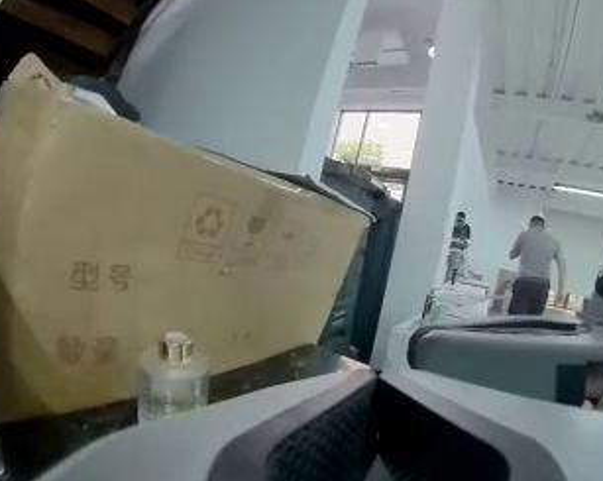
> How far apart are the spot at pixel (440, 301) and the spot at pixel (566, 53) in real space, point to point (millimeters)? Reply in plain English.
The spot at pixel (440, 301) and the spot at pixel (566, 53) sit about 2419 mm from each other.
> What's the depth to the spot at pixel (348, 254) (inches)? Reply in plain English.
The z-distance from the camera to the spot at pixel (348, 254) is 22.3 in.
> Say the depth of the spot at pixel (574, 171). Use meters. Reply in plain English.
The camera is separated from the spot at pixel (574, 171) by 3.104 m.
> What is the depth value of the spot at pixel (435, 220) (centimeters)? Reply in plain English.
The z-distance from the camera to the spot at pixel (435, 220) is 134.1 cm.
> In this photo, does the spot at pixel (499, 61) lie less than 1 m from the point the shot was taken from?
No
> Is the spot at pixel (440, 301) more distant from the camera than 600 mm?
Yes
